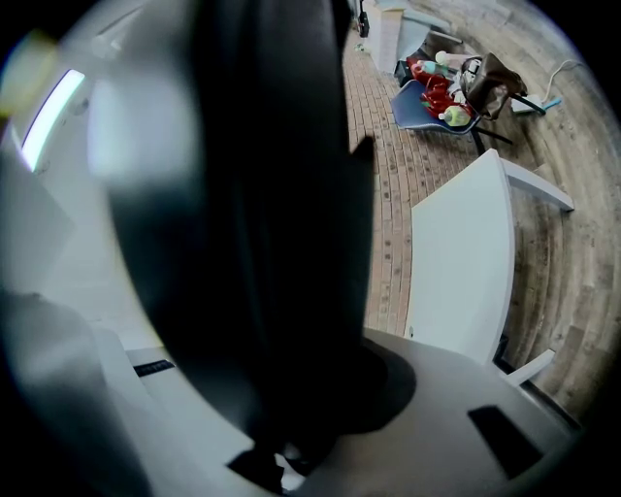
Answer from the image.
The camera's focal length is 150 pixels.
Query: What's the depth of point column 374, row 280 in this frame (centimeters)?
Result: 98 cm.
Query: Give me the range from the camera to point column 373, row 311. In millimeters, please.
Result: 975 mm.
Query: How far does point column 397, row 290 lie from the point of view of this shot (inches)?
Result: 37 in.
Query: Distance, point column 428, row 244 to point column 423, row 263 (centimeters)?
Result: 13 cm.
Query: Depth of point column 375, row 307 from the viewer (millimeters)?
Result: 973 mm.
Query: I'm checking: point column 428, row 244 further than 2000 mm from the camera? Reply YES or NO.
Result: NO.
